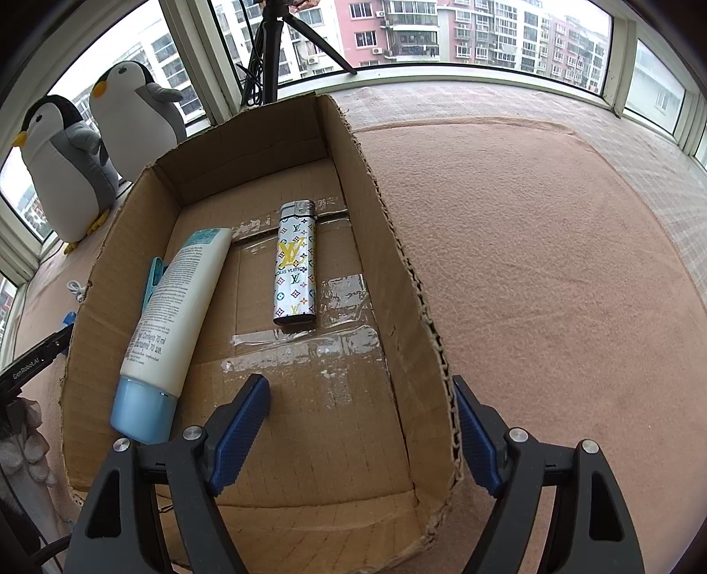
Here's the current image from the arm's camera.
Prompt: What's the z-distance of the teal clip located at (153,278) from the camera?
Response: 15.8 cm.

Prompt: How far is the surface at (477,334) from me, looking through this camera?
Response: Maybe 12.6 cm.

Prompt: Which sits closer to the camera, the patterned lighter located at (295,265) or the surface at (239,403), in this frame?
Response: The surface at (239,403) is nearer the lens.

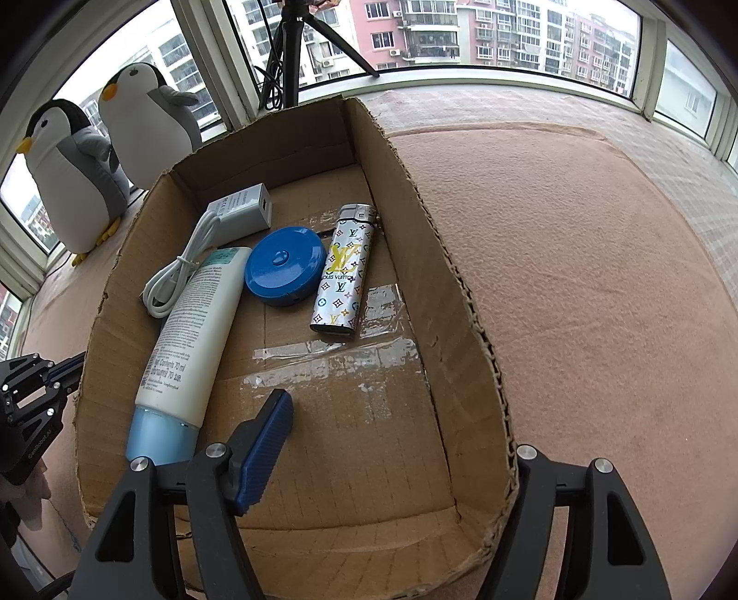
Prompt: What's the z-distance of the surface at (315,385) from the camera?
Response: 13.9 cm.

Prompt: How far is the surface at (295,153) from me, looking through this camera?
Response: Maybe 20.9 cm.

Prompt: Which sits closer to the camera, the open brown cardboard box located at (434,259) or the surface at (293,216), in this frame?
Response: The open brown cardboard box located at (434,259) is nearer the lens.

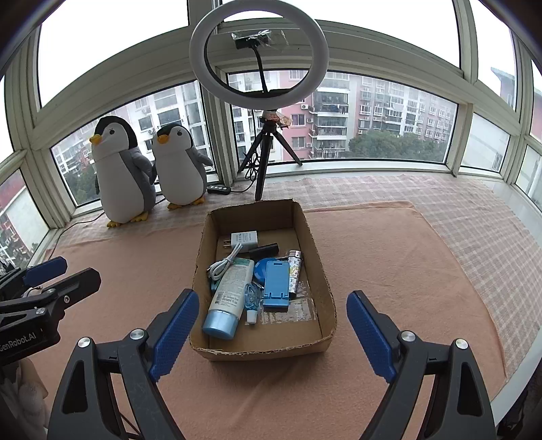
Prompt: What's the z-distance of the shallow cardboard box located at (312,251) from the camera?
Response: 32.3 cm.

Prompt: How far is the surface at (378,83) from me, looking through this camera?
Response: Maybe 49.1 cm.

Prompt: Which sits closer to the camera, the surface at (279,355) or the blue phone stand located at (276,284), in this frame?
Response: The surface at (279,355) is nearer the lens.

